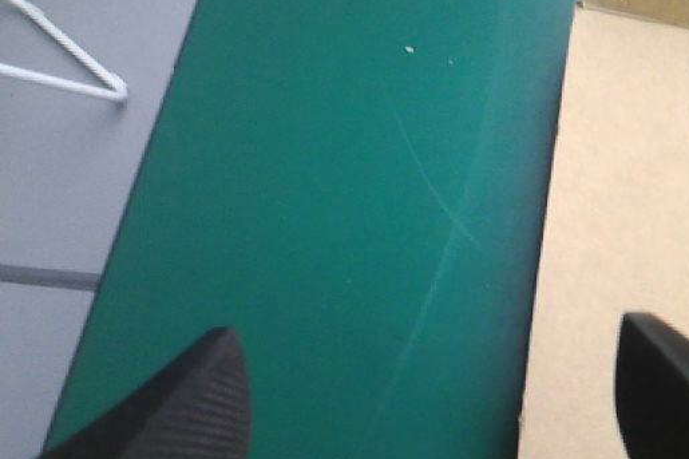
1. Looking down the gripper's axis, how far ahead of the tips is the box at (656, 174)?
21.3 cm
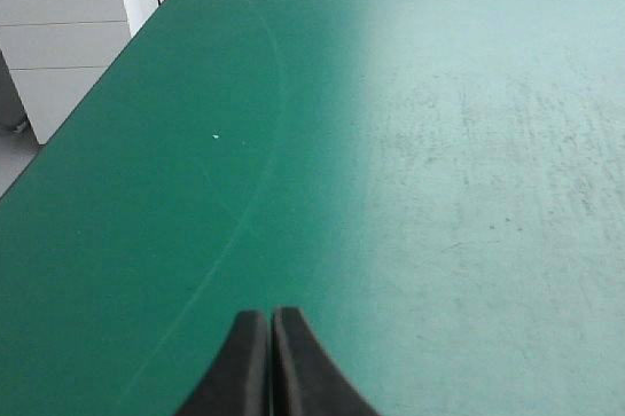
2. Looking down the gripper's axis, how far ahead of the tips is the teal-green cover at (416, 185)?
29.4 cm
